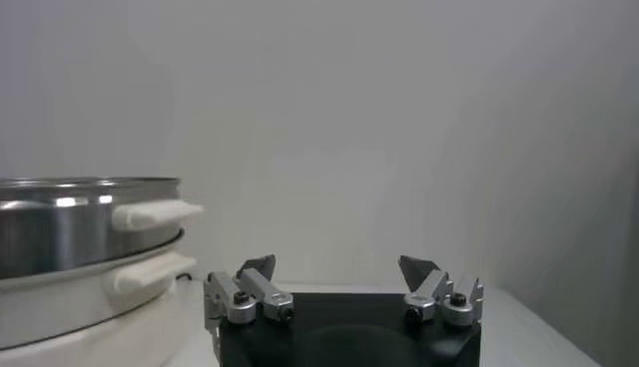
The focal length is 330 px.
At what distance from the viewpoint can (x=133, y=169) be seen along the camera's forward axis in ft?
2.21

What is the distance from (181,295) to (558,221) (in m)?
0.71

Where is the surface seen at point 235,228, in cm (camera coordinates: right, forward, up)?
(-17.6, 65.4, -8.8)

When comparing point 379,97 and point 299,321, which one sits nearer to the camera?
point 299,321

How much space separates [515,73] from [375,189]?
0.33 meters

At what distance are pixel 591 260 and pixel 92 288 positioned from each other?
776mm

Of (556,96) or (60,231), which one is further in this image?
(556,96)

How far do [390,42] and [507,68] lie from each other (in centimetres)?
21.4

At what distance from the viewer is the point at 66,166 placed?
2.266 feet

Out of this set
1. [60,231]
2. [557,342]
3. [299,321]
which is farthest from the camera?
[557,342]

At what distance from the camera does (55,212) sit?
270 mm

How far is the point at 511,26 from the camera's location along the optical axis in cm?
57.4

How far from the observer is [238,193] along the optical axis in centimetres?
64.8

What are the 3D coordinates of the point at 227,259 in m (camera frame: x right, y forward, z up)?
(-0.195, 0.661, -0.151)

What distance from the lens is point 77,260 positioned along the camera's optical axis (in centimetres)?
28.0

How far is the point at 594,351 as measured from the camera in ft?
2.04

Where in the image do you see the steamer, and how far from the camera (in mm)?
(81, 239), 283 mm

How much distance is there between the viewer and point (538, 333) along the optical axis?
1.503 ft
